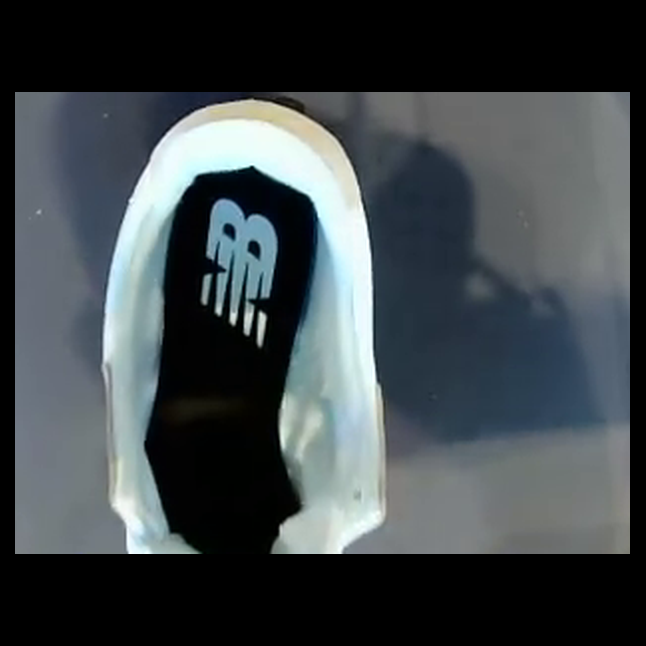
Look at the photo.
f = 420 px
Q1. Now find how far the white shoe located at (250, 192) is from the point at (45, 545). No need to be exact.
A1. 27 cm

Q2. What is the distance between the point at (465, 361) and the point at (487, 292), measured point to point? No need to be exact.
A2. 4 cm

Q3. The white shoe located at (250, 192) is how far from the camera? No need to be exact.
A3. 16 cm

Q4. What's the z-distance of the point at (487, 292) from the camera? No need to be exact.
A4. 24 cm

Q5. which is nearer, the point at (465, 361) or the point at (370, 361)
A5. The point at (370, 361)

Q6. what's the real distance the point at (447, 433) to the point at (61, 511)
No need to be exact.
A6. 26 cm

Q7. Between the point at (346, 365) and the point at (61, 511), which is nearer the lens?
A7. The point at (346, 365)

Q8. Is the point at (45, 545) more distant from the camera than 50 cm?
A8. Nope

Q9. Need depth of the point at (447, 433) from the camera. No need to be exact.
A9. 25 cm

